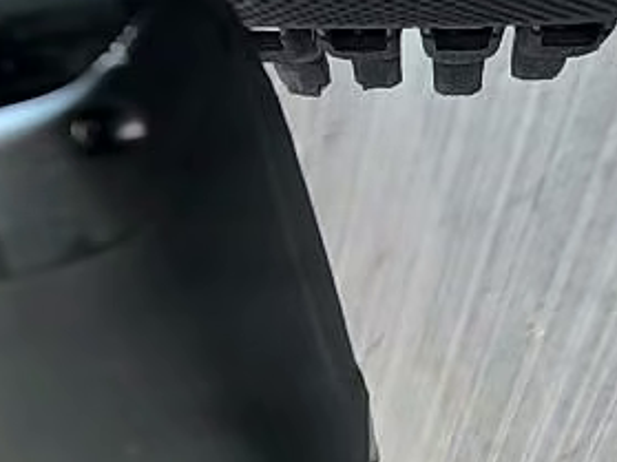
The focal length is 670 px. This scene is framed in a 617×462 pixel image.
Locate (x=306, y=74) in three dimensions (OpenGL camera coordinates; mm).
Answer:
(0, 28, -122)

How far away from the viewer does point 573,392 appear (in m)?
0.744

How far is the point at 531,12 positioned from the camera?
0.265ft

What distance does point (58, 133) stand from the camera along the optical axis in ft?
0.158

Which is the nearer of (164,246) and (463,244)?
(164,246)

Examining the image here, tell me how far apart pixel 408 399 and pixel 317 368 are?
95.1cm

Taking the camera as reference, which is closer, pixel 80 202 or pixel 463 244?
pixel 80 202

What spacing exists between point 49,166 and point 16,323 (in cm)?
1.2

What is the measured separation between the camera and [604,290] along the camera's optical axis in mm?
690

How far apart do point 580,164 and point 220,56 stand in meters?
0.702

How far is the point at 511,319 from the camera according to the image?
80.0 centimetres

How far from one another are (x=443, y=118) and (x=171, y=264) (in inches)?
32.23

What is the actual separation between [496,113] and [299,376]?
758 millimetres

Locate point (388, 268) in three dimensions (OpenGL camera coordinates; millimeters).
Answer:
(114, -56, -964)

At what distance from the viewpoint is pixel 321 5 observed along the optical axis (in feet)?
0.269

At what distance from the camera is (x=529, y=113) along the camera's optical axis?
28.86 inches

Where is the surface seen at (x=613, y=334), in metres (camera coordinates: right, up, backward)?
(0.331, -0.115, -0.691)

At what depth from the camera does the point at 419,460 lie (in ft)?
3.198

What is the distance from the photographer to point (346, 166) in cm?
100.2

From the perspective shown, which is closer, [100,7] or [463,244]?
[100,7]
